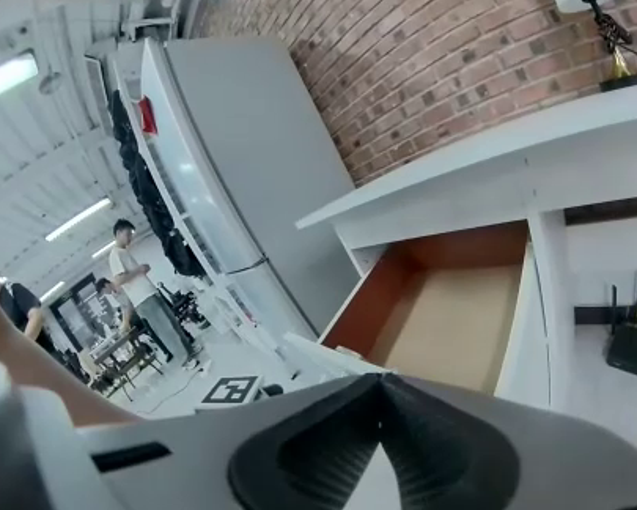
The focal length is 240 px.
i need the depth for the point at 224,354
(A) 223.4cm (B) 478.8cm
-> A
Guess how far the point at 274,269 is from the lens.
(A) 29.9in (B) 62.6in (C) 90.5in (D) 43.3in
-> A
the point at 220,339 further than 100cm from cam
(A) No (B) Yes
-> B
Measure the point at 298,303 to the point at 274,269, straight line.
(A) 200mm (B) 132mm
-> B
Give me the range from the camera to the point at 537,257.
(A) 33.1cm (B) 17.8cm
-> B
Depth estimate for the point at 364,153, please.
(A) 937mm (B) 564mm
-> A
